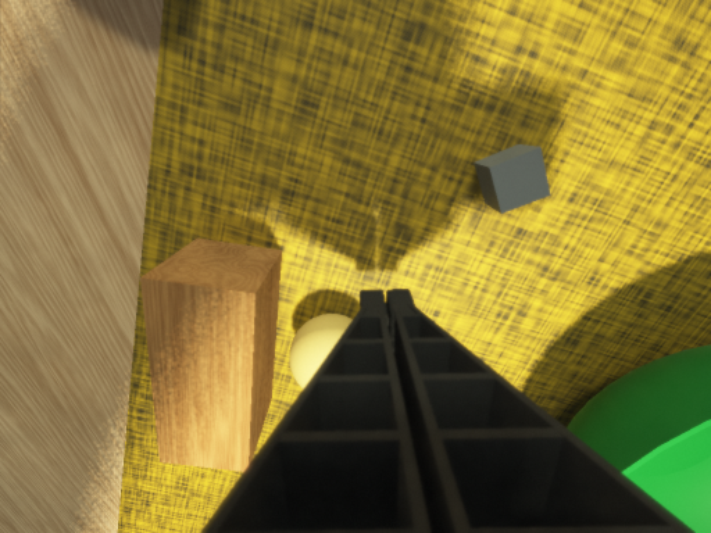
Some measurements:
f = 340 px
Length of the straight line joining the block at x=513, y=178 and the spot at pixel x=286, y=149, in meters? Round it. About 0.09 meters.
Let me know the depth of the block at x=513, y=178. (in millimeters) About 131 millimeters.
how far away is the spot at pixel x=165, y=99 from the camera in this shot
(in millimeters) About 140 millimeters.
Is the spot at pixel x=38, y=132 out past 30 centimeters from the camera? No.
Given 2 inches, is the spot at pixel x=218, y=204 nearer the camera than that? No.
